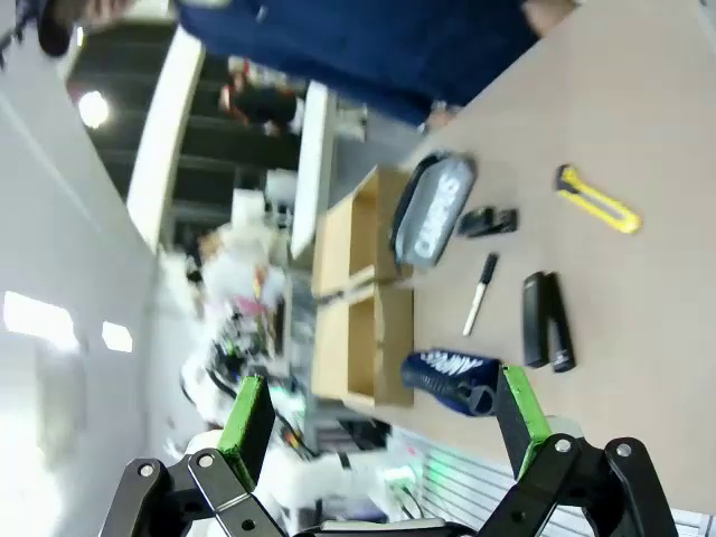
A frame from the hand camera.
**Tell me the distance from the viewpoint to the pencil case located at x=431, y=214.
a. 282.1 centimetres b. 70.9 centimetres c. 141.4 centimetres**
b. 70.9 centimetres

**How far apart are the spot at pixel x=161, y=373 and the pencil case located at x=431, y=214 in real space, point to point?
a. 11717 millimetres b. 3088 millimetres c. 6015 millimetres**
c. 6015 millimetres

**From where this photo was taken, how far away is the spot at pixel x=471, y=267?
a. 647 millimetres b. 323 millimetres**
a. 647 millimetres

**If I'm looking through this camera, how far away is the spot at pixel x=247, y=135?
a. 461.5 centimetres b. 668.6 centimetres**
b. 668.6 centimetres

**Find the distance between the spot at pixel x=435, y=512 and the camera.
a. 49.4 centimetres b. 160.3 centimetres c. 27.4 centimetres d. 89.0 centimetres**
d. 89.0 centimetres

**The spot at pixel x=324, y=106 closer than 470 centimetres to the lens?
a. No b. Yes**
b. Yes

